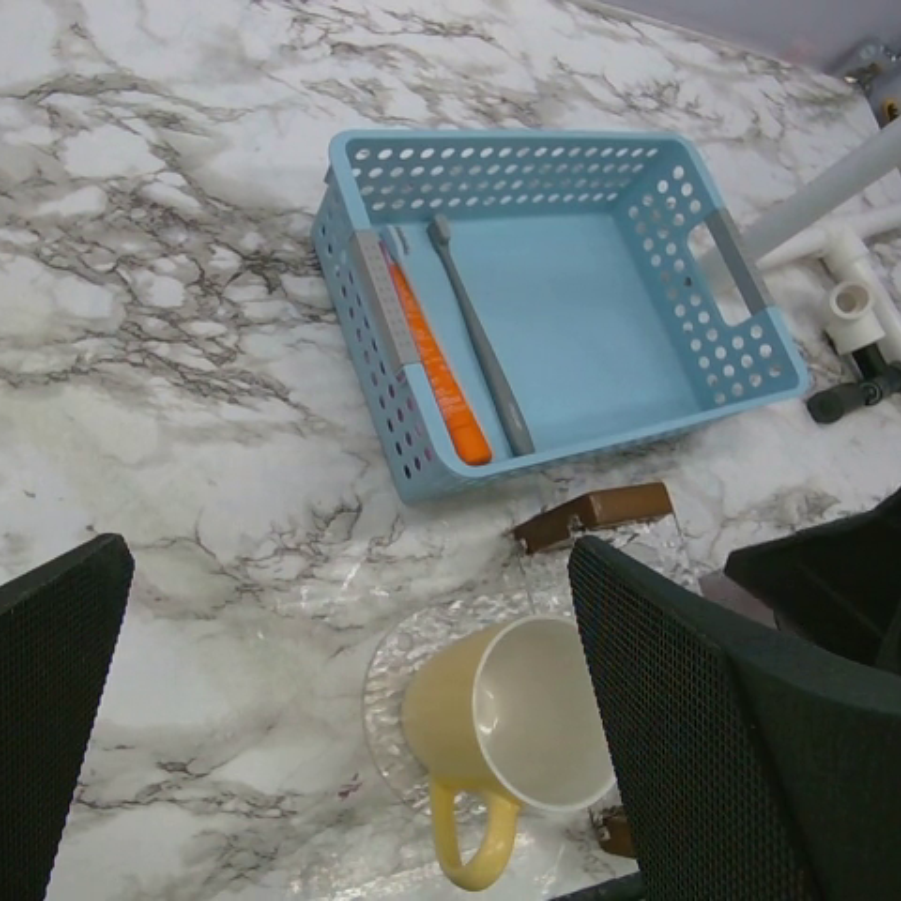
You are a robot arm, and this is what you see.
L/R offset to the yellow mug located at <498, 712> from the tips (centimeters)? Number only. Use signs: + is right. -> 7.1
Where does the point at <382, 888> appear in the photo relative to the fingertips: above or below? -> below
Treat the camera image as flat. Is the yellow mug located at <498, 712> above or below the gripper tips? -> below
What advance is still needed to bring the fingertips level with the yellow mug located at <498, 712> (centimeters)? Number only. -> 7.1
